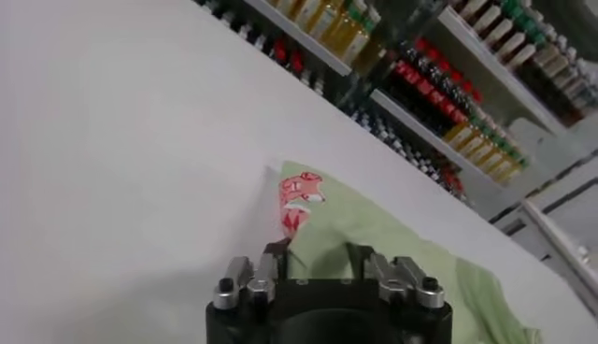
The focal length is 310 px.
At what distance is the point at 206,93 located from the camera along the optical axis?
307mm

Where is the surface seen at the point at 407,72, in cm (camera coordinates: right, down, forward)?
(42.3, -40.6, 119.5)

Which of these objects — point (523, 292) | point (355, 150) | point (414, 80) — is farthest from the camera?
point (414, 80)

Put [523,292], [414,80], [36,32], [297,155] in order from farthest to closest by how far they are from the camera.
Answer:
1. [414,80]
2. [523,292]
3. [297,155]
4. [36,32]

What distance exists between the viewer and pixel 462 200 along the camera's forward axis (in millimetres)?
1519

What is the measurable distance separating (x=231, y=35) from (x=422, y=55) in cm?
96.3

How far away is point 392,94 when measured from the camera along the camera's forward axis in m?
1.256

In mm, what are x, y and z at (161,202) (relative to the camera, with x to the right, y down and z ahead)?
(-88, 16, 195)

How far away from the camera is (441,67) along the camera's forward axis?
120.4cm

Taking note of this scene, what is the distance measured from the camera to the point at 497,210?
5.003ft

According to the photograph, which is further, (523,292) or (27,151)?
(523,292)

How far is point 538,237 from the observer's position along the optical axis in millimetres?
1223

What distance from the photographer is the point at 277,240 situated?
0.239 metres

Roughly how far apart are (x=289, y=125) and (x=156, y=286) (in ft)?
0.826

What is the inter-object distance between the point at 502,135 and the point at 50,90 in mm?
1559

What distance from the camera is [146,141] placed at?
0.220 m

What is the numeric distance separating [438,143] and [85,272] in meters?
1.390

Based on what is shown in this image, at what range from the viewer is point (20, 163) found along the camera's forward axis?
0.158m

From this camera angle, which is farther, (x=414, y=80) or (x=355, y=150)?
(x=414, y=80)

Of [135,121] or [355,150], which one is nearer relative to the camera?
[135,121]

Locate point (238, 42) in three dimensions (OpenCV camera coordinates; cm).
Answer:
(-8.7, -19.4, 44.4)

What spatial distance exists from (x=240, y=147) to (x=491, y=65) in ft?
4.092

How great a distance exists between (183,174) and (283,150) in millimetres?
128
